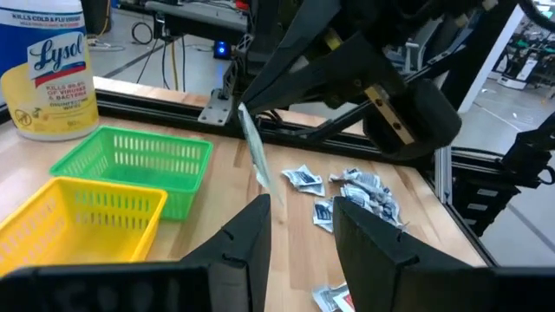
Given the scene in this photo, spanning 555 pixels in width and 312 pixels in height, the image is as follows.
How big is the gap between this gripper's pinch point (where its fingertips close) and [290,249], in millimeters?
239

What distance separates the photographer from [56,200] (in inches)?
10.90

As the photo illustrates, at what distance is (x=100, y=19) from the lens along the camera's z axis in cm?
348.5

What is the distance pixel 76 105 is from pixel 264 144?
0.990 feet

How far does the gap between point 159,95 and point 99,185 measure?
36.6cm

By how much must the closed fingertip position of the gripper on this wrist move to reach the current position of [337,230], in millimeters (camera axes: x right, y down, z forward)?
(10, 6, -11)

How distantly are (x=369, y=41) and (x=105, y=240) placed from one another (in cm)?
30.8

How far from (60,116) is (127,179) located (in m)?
0.14

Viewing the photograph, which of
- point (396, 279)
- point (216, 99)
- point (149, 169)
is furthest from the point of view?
point (216, 99)

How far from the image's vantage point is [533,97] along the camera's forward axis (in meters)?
4.48

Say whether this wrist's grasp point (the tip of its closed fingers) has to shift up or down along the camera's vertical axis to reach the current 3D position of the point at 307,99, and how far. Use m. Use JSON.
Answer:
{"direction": "up", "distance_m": 0.055}

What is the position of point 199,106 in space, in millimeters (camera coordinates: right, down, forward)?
(-166, -107, 576)

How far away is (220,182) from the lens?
414 mm

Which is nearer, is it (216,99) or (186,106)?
(186,106)

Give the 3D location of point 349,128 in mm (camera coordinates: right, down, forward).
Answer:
(154, -65, 619)

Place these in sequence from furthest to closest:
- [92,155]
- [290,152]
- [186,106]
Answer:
[186,106]
[290,152]
[92,155]

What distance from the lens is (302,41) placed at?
154mm

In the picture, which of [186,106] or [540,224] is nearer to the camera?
[186,106]

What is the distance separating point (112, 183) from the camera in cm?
28.4

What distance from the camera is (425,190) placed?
1.646 feet

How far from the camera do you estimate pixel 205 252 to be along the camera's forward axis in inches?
2.48

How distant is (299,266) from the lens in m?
0.31

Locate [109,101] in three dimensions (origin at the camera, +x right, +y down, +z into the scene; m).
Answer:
(-0.326, -0.108, 0.533)

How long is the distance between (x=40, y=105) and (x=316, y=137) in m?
0.43

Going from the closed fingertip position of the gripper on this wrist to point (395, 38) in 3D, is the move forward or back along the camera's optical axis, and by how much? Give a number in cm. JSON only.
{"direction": "forward", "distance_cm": 5.4}

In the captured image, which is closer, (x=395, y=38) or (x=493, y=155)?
(x=395, y=38)

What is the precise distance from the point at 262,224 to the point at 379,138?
0.13 m
